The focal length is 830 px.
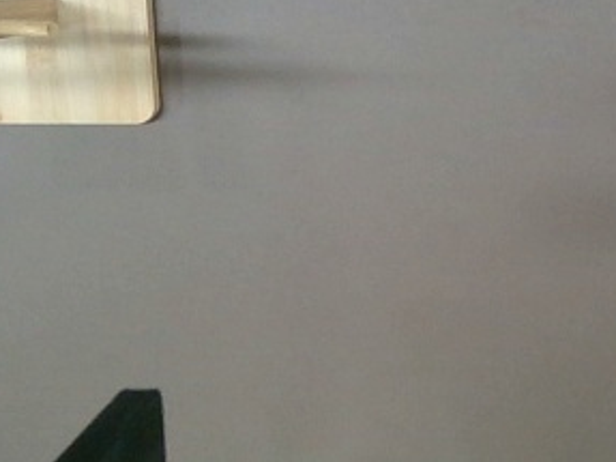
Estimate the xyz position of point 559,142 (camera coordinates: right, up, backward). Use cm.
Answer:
(19.0, 6.6, -61.2)

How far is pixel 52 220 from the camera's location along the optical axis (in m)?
0.709

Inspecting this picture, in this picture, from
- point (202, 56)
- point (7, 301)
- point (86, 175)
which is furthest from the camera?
point (7, 301)

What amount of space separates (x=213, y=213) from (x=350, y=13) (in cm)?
19.2

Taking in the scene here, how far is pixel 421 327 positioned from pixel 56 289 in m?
0.296

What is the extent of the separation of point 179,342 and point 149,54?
235mm

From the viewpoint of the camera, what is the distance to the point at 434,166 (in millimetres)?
636

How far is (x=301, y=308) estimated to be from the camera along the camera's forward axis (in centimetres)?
69.3

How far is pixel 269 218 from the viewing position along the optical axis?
0.674 meters

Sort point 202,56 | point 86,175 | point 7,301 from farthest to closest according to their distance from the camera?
point 7,301 → point 86,175 → point 202,56

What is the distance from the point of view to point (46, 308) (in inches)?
28.89

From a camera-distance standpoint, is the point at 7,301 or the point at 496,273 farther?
the point at 7,301

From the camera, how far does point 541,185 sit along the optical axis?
2.050 ft

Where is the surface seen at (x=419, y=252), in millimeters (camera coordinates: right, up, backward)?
(89, -17, -660)

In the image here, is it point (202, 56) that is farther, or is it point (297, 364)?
point (297, 364)

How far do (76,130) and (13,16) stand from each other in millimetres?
123

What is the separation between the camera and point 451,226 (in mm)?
648

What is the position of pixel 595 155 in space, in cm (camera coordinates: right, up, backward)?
(21.9, 5.6, -61.0)

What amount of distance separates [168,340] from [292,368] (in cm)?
10.4

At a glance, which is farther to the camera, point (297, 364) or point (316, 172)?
point (297, 364)

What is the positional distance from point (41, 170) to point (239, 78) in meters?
0.176

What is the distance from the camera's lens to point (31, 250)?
0.720 m

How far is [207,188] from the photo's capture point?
2.219ft
